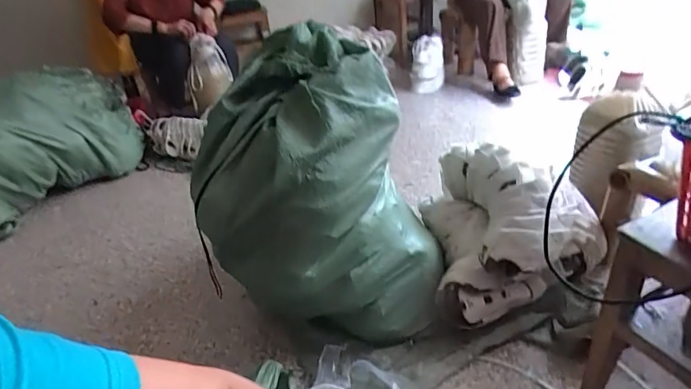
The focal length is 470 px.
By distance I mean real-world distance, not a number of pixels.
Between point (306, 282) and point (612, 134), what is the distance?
0.891m

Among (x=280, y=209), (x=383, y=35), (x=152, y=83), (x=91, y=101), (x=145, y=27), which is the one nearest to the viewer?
(x=280, y=209)

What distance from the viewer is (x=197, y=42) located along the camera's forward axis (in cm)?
201.8

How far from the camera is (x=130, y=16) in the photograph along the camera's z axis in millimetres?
1951

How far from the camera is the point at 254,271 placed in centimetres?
91.2

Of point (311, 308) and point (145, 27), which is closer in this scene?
point (311, 308)

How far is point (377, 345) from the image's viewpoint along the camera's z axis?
3.405 ft

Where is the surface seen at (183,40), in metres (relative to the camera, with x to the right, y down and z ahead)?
(-0.691, -0.656, 1.986)

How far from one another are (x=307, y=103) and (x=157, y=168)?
1.272 m

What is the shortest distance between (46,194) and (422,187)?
1.355m

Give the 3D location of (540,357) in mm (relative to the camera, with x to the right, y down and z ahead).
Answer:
(418, 349, 1000)

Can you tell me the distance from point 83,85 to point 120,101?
0.460ft

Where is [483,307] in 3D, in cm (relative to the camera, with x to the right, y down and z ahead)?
(29.7, 24.2, 100.2)

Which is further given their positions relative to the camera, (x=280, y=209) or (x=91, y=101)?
(x=91, y=101)

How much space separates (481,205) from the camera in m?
1.104

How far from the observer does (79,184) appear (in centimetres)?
177.6

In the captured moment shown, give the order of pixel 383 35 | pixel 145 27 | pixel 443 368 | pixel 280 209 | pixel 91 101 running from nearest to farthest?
pixel 280 209
pixel 443 368
pixel 91 101
pixel 145 27
pixel 383 35

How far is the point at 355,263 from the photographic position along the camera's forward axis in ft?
3.093

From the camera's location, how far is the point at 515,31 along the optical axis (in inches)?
85.10

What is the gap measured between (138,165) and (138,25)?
0.586 metres

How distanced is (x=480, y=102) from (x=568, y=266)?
1250 mm

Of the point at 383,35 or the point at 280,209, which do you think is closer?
the point at 280,209

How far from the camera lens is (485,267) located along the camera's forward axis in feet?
3.242
